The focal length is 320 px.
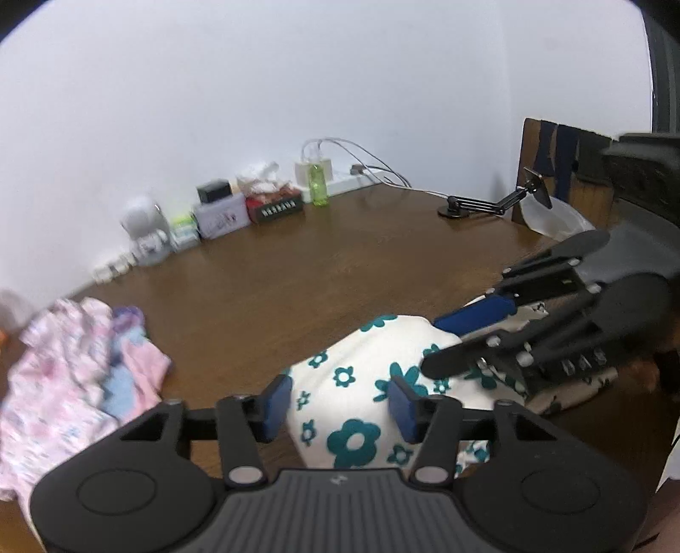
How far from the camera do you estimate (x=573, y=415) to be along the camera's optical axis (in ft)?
0.62

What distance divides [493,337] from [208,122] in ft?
2.05

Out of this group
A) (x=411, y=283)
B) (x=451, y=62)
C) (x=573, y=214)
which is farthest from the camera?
(x=451, y=62)

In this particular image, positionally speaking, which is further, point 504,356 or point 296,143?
point 296,143

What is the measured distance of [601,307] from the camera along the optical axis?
10.8cm

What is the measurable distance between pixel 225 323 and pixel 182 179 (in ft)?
1.26

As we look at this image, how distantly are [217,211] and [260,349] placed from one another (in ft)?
1.22

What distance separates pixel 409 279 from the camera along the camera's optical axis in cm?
37.3

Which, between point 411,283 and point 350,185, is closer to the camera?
point 411,283

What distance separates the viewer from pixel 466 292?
0.34 meters

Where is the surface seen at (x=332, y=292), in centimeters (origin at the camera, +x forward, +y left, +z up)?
(36.8, 0.9, 1.5)

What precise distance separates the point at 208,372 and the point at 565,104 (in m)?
1.27

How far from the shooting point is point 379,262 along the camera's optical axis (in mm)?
414

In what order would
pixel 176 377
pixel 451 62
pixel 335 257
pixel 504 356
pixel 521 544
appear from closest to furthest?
pixel 521 544 → pixel 504 356 → pixel 176 377 → pixel 335 257 → pixel 451 62

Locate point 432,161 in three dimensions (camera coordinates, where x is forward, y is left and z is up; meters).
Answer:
(0.821, -0.273, 0.421)

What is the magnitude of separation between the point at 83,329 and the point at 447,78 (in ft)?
3.35

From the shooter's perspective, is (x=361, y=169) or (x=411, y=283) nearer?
(x=411, y=283)

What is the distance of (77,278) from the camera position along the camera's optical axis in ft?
1.56

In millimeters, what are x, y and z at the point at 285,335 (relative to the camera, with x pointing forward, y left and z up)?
(314, 55, -31)

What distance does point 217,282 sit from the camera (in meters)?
0.42

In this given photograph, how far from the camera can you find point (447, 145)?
2.685 feet

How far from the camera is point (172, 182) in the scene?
0.53 m

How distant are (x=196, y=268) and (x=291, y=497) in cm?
48.0
